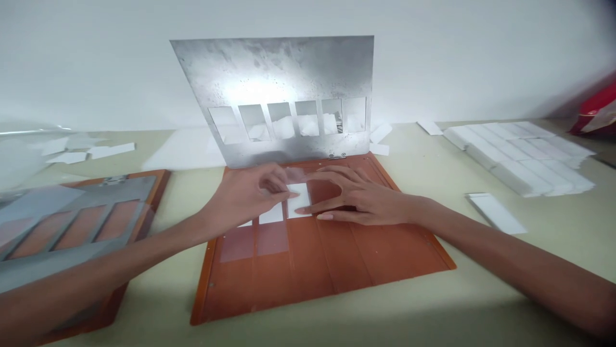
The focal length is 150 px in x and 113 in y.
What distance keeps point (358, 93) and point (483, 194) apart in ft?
1.069

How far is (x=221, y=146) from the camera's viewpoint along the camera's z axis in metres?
0.270

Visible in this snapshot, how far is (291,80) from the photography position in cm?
23.8

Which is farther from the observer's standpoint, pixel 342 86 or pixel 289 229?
pixel 342 86

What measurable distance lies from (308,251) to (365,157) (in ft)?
0.807

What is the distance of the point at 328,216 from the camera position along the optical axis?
210 mm

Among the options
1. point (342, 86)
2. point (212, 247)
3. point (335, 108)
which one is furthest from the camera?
point (335, 108)

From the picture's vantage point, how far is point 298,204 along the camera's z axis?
0.248m

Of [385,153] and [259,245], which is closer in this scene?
[259,245]

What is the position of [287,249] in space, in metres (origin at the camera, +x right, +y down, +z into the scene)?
(-0.036, 0.138, 0.202)

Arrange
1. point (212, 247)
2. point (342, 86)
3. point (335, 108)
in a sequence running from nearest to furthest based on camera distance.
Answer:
1. point (212, 247)
2. point (342, 86)
3. point (335, 108)

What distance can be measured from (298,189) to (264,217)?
7.9 centimetres

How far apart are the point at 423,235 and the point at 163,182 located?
454 millimetres

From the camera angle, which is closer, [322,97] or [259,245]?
[259,245]

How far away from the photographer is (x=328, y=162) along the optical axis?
313 millimetres

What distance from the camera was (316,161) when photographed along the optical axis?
31.3 cm

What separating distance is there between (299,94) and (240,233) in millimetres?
297

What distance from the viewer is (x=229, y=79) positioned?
0.224 meters

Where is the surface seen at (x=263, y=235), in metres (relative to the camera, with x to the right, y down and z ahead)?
(-0.072, 0.120, 0.214)

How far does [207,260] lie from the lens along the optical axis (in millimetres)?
191

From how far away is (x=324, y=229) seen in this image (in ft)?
0.725

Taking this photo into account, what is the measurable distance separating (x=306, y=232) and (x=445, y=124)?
54.1cm

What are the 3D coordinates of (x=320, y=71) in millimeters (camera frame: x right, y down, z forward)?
(10, -209, 237)
